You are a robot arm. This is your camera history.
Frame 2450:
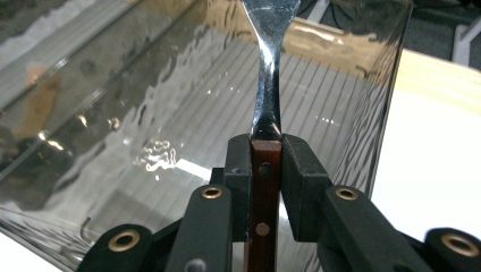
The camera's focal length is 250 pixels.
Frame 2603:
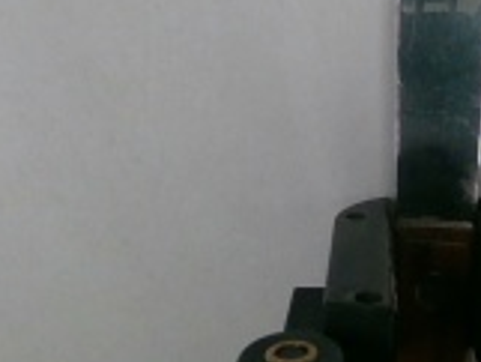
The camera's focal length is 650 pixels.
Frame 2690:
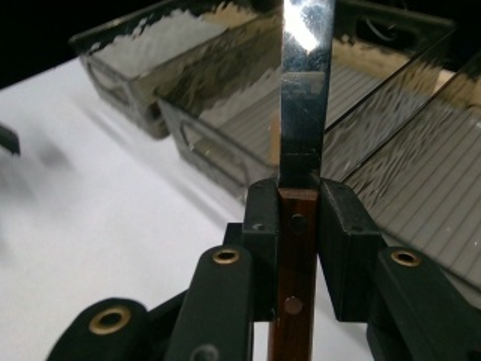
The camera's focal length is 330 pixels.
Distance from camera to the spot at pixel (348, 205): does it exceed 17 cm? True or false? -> false
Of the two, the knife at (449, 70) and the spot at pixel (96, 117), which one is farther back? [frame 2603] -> The spot at pixel (96, 117) is deeper.
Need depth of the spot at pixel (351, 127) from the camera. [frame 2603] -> Maybe 10.1 cm.
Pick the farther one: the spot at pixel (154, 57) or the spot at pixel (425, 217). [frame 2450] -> The spot at pixel (154, 57), it's more distant.
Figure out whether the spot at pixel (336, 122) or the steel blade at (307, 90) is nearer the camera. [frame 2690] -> Should be the steel blade at (307, 90).
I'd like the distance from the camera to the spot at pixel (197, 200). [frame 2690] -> The depth is 30.1 cm.
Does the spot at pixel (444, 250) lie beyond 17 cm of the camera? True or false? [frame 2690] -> true
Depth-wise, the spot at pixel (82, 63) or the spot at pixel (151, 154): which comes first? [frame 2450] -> The spot at pixel (82, 63) is closer.
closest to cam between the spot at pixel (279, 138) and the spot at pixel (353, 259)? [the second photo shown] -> The spot at pixel (353, 259) is in front.
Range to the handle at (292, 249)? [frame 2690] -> The camera is 8.9 cm from the handle at (292, 249).
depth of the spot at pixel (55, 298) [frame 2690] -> 25.8 cm.
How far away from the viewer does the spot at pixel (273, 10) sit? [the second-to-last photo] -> Roughly 10.0 cm from the viewpoint.
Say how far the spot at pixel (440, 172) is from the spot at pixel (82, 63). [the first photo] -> They're about 28.2 cm apart.
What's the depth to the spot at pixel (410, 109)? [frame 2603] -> Maybe 8.4 cm.
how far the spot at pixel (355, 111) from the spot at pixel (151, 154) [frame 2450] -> Just about 18.7 cm.
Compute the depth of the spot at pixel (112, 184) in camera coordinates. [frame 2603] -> 11.2 cm, roughly.
